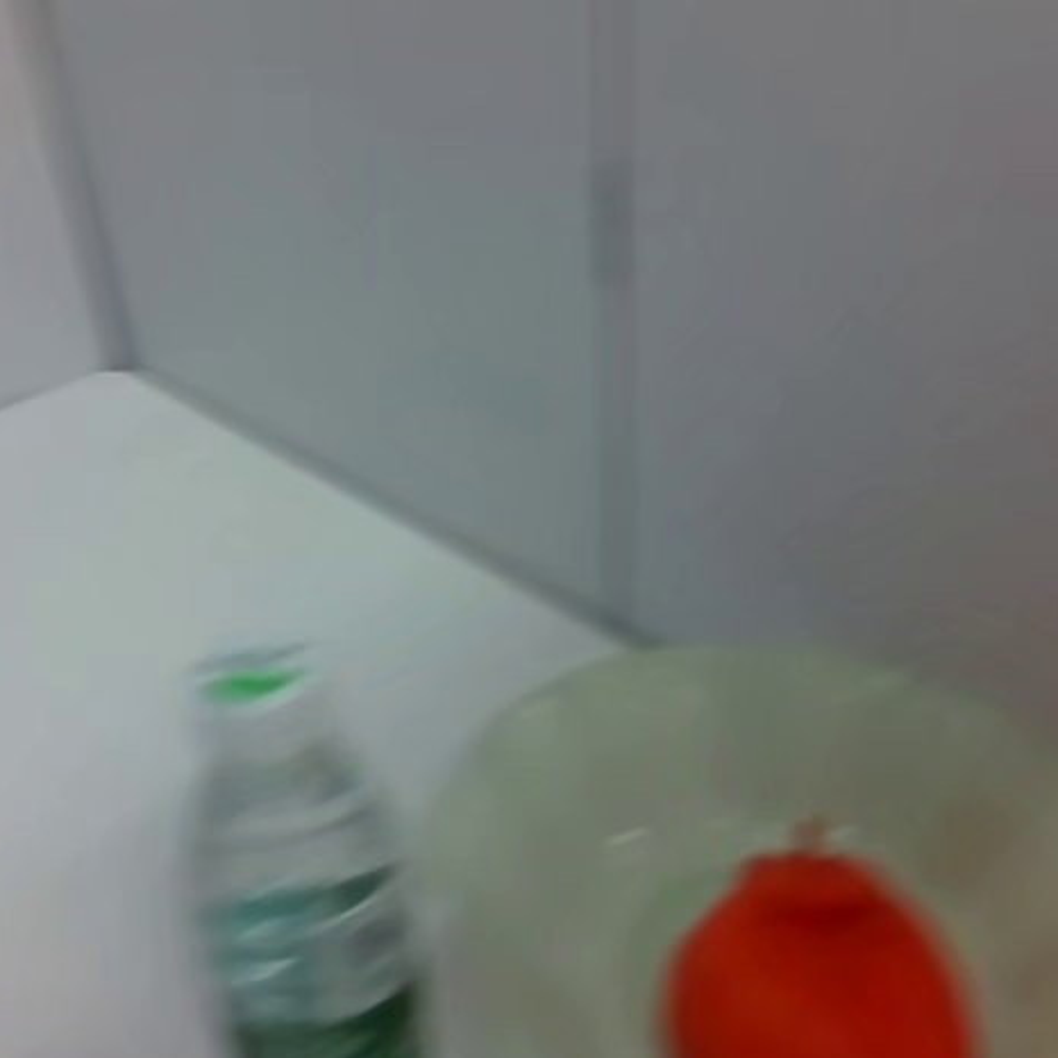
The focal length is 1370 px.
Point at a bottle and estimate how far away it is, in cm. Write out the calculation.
Location: (298, 879)
Opposite edges: (198, 892), (395, 858)
Size in pixels = sqrt((395 - 198)^2 + (892 - 858)^2) = 200 px
True size: about 5.0 cm
Distance = focal length * true size / size in pixels = 1370 * 5.0 / 200 = 34.2 cm
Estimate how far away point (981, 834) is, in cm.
45.1
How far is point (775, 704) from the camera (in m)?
0.49
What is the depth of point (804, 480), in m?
0.48
